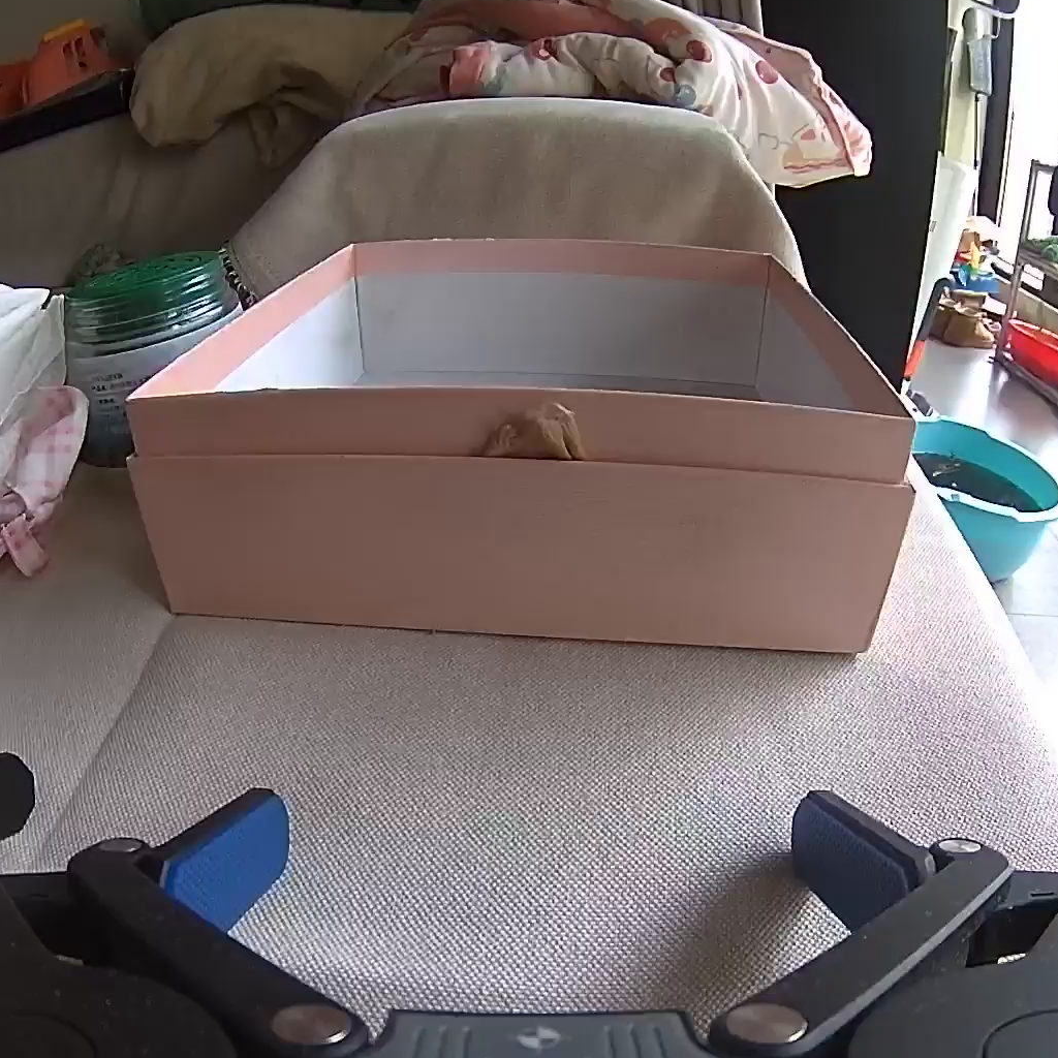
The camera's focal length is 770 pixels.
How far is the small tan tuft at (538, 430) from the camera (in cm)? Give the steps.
Physical span: about 1.9 cm
Edge pixels: (495, 429), (578, 432)
Span in pixels = sqrt((578 - 495)^2 + (432 - 429)^2) = 83 px
Distance = focal length * physical span / span in pixels = 770 * 1.9 / 83 = 17.6 cm
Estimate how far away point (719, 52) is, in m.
0.452
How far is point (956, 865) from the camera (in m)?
0.081
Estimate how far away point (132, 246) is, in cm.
93.8
